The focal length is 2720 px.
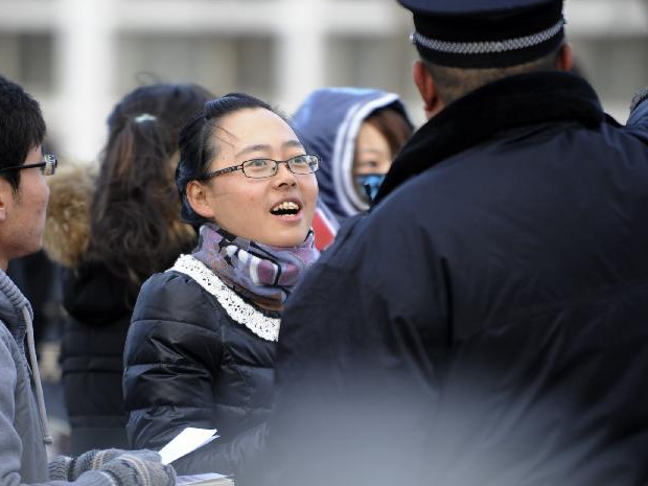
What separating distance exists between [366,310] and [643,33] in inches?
2640

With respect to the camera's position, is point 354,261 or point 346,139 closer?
point 354,261

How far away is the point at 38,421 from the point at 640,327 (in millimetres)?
1568

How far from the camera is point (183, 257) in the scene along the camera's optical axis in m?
6.96

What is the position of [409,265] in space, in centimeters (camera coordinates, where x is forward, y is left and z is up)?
(444, -14, -4)

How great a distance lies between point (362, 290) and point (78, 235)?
4.08 meters

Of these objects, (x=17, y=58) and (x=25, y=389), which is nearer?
(x=25, y=389)

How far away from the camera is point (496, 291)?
177 inches

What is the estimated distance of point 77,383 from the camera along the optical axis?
27.3 ft

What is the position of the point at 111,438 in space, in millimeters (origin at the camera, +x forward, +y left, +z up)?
(8225, 644, -592)

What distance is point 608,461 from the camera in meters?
4.59

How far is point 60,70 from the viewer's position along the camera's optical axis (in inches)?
3117

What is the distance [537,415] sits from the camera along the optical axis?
454 cm

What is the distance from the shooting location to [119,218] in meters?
8.18

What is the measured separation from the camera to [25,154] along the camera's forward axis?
598 centimetres

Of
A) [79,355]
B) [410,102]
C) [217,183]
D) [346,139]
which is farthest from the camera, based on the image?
[410,102]

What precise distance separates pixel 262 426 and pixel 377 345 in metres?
1.86

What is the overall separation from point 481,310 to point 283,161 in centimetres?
262

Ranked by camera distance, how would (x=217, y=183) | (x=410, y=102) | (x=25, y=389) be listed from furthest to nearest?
(x=410, y=102) → (x=217, y=183) → (x=25, y=389)

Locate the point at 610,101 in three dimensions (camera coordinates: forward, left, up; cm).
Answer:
(7681, -809, 398)

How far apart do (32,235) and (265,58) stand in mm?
72932

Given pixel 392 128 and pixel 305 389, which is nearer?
pixel 305 389

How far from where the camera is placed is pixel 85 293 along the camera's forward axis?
830cm
